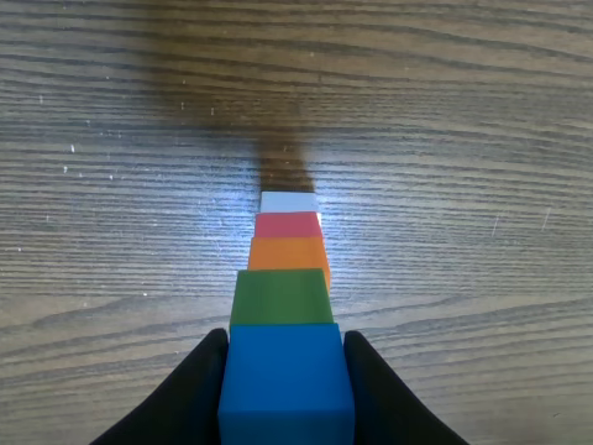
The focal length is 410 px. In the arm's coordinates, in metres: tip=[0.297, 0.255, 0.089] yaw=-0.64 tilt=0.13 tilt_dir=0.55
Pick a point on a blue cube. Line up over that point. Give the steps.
Blue cube: at (287, 386)
Going straight down, the gripper lands at: (289, 351)
Gap right in the image ≈ -0.001 m
Gap up in the image ≈ 0.008 m (as if seen from straight overhead; perspective puts the point's pixel below the landing spot)
Image right, in the arm's axes = (cos(yaw), sin(yaw)) = (cos(-0.64), sin(-0.64)) = (0.802, -0.597)
Image up, in the arm's axes = (-sin(yaw), cos(yaw)) = (0.597, 0.802)
Move = gap right × image right + gap up × image up = -0.001 × (0.802, -0.597) + 0.008 × (0.597, 0.802) = (0.004, 0.007) m
Target = tip + move = (0.297, 0.255) + (0.004, 0.007) = (0.301, 0.262) m
Distance to move = √(0.004² + 0.007²) = 0.008 m
Lined up to begin with (within 0.02 m)? 0.008 < 0.02, so yes
